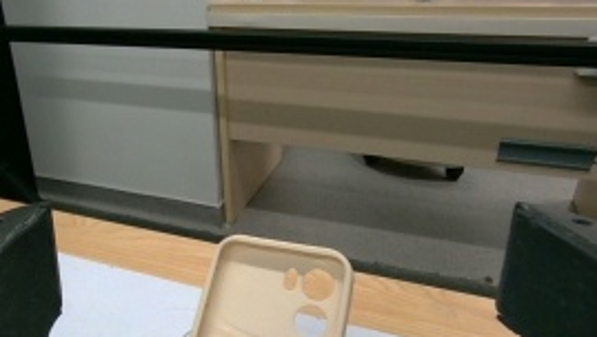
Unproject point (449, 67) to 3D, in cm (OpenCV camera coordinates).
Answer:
(37.3, -25.3, 128.4)

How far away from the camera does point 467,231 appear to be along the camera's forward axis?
1.69 meters

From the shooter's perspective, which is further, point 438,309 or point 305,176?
point 305,176

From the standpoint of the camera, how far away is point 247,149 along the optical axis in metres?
1.72

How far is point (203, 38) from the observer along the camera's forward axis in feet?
3.56

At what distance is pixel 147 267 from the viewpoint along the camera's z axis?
1.541 feet

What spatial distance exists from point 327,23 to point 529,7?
1.475 feet

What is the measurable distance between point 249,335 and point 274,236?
1.36 metres

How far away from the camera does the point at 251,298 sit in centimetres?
26.9

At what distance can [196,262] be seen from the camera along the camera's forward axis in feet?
1.57

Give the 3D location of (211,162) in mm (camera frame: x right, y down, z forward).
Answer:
(-291, -18, 1587)

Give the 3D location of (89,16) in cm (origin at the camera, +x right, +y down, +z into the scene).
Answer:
(-65.3, -47.8, 145.6)

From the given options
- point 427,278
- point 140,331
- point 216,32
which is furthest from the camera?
point 427,278

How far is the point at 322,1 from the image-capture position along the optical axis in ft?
4.48

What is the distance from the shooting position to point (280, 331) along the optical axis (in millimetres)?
259

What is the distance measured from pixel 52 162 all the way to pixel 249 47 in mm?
1151

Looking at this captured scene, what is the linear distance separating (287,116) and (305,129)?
0.219 feet

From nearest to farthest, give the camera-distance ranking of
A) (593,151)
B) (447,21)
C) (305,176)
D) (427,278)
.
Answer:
(447,21) → (593,151) → (427,278) → (305,176)

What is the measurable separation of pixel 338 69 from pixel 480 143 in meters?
0.42

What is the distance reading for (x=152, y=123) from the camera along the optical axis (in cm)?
158.2

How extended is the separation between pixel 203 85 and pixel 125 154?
42.9 cm

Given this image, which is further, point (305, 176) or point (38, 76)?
point (305, 176)
